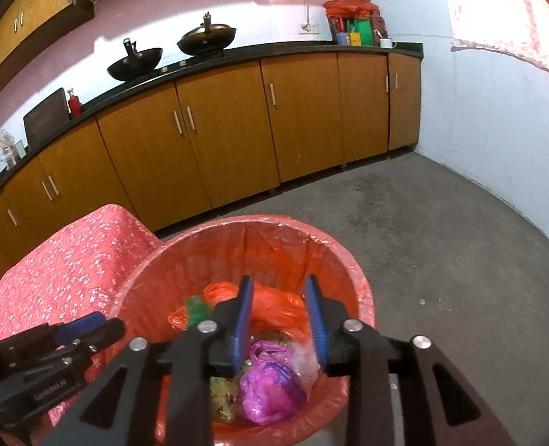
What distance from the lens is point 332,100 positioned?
105.2cm

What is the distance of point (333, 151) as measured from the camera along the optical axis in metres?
1.232

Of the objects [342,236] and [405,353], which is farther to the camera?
[342,236]

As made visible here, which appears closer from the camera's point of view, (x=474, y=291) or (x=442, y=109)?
(x=474, y=291)

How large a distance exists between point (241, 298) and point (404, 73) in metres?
1.613

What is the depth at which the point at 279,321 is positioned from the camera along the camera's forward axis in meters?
0.256

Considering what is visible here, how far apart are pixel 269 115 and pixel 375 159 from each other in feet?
2.801

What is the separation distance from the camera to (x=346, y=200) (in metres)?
1.140

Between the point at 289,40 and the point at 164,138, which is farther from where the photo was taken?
the point at 289,40

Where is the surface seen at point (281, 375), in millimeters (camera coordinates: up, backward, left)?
(-149, -191, -6)

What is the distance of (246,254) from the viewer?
0.330m

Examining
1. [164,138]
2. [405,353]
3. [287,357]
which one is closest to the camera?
[405,353]

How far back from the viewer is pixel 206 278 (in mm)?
328

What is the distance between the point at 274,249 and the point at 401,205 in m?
0.966

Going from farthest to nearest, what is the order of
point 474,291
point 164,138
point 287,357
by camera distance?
point 164,138 > point 474,291 > point 287,357

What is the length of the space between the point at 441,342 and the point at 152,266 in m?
0.764

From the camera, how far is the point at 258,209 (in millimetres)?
1193

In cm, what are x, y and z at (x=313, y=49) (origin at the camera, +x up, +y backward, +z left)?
(82.6, -86.2, -17.8)

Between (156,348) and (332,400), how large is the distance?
12.5cm

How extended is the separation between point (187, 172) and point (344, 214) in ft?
2.473

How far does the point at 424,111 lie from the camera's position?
1.251m

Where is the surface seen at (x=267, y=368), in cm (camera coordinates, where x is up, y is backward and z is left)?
(-14.5, -19.8, 0.7)

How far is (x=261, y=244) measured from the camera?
314 mm
